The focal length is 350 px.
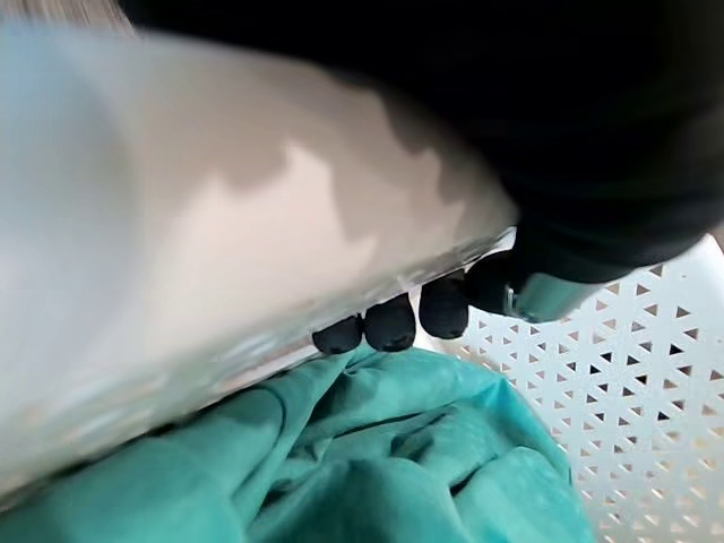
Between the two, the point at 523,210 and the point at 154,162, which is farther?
the point at 523,210

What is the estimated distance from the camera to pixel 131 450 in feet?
0.306

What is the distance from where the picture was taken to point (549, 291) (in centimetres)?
9.1

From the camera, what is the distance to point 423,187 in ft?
0.210

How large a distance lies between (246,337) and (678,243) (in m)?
0.084

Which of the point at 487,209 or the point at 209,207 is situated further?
the point at 487,209

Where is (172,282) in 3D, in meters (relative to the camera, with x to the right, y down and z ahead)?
(-0.026, -0.001, 0.047)

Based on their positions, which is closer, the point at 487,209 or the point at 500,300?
the point at 487,209

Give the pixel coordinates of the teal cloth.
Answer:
[384,451]

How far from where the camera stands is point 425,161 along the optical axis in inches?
2.49

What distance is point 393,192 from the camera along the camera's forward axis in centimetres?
6.1

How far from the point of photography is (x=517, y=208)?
79 mm

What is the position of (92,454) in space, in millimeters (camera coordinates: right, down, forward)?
(-66, 39, 84)

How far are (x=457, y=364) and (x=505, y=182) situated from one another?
133mm

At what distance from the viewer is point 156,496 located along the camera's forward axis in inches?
3.51

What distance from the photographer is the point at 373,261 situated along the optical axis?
0.209 feet

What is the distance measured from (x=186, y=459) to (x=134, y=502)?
1.4cm

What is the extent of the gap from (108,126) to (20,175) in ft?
0.035
